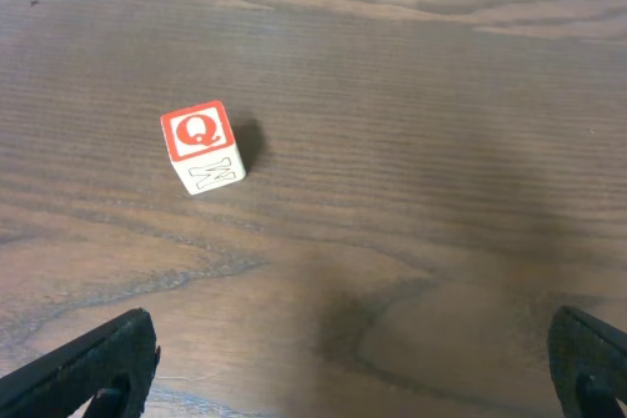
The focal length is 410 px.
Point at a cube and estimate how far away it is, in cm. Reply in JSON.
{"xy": [197, 132], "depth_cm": 18.9}
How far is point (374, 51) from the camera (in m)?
0.263
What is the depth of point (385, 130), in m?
0.232
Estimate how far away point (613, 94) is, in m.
0.254
